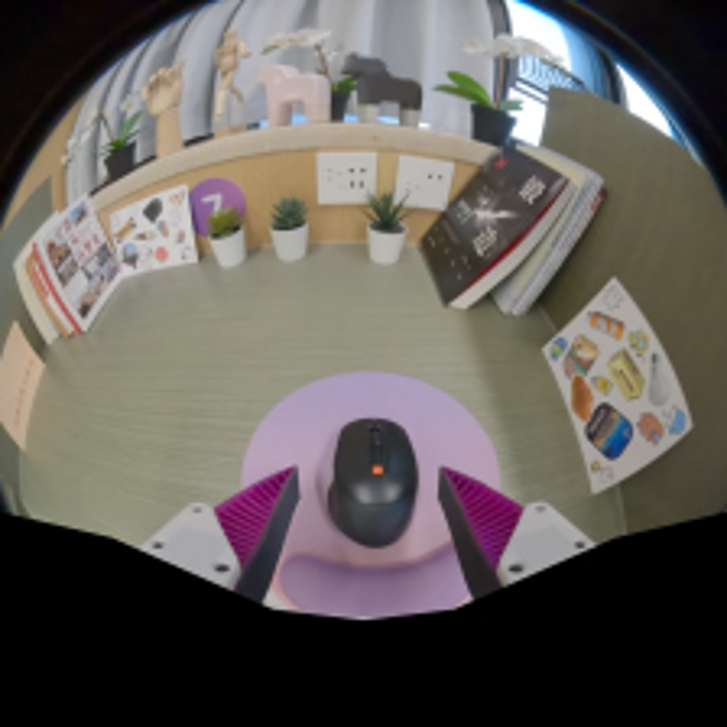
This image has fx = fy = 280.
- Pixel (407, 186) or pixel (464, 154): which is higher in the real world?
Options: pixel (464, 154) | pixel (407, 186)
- pixel (464, 154)
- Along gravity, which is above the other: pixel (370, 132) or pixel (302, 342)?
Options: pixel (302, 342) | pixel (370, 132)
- pixel (370, 132)
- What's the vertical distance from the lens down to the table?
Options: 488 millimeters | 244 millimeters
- 244 millimeters
